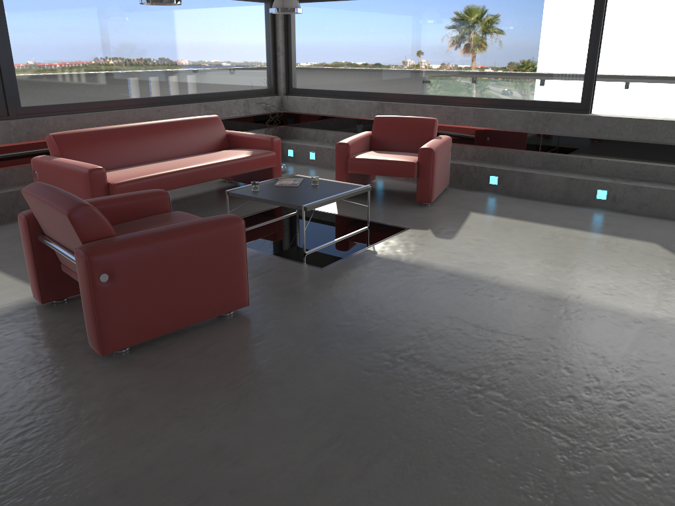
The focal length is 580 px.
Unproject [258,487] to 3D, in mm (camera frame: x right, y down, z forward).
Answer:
(-323, 953, 2378)

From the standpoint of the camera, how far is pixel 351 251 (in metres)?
5.15

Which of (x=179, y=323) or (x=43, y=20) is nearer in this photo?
(x=179, y=323)

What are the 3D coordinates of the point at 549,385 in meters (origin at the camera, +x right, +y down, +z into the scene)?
(1.13, 0.70, 3.11)

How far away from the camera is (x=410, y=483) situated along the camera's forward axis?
2398 mm

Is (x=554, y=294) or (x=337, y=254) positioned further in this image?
(x=337, y=254)

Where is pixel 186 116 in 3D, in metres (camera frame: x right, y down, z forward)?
(-2.05, -1.86, 7.97)

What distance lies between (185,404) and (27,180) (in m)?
4.64

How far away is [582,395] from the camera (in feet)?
9.88

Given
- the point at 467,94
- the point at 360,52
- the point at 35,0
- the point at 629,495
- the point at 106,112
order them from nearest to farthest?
1. the point at 629,495
2. the point at 35,0
3. the point at 106,112
4. the point at 467,94
5. the point at 360,52

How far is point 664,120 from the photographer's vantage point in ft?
20.7

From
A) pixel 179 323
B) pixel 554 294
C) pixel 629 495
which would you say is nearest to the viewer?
pixel 629 495

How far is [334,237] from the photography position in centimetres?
553

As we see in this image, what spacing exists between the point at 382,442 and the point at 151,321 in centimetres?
159

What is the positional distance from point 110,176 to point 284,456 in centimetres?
402

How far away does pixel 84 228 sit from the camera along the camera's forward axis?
10.6 ft

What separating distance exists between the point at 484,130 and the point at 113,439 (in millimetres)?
6180

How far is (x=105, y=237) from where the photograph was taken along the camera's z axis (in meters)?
3.33

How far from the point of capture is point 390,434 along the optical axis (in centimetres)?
271

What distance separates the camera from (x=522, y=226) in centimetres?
589

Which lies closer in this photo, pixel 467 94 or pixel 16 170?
pixel 16 170

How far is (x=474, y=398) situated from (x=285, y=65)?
751cm

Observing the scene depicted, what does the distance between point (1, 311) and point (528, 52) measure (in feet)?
20.6
